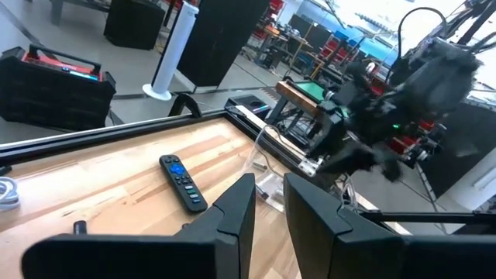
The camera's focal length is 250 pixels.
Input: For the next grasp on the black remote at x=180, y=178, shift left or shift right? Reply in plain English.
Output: Left, as far as I can tell.
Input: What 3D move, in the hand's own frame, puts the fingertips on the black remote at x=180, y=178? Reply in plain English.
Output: It's 13.8 cm left, 16.5 cm down and 31.2 cm forward.
